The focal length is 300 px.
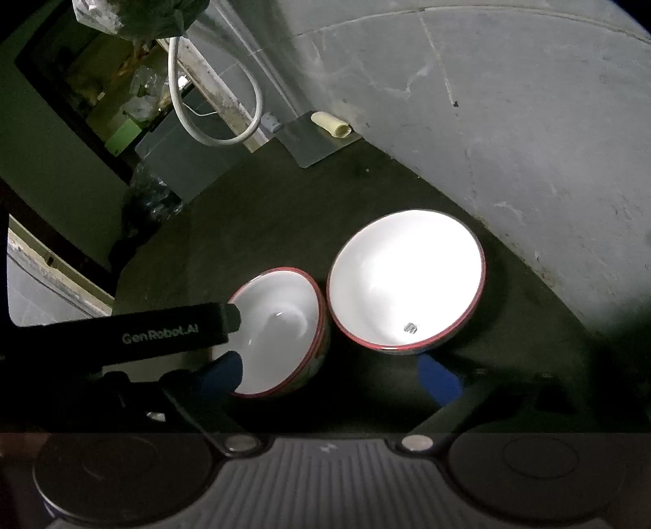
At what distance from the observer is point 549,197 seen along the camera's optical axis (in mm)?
111

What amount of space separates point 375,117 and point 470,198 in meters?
0.13

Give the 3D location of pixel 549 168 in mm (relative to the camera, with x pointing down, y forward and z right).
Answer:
(-49, 99, 95)

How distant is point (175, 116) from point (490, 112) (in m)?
1.11

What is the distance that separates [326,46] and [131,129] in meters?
1.83

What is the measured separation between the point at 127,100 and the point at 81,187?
62.3cm

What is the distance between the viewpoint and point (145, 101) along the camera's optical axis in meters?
1.36

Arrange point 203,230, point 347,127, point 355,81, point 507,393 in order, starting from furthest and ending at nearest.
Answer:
point 203,230, point 347,127, point 355,81, point 507,393

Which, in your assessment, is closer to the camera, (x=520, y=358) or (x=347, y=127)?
(x=520, y=358)

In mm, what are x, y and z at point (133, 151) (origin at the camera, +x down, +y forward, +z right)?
(-840, 1513, -1284)

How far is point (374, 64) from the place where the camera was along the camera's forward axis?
0.17 m

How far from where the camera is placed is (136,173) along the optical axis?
1499mm

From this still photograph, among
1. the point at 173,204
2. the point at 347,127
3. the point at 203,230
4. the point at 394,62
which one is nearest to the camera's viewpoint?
the point at 394,62

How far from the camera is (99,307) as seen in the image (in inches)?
31.82

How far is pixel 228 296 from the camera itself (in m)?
0.28

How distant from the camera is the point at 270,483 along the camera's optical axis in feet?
0.14

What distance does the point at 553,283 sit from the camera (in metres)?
0.15

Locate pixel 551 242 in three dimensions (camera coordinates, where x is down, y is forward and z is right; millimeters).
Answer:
(-21, 129, 118)

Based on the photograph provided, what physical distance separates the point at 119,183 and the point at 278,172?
1876 mm

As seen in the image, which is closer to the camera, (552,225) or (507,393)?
(507,393)

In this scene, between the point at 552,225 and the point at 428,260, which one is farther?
the point at 428,260

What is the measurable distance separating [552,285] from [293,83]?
1.582ft

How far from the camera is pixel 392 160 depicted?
0.28 meters
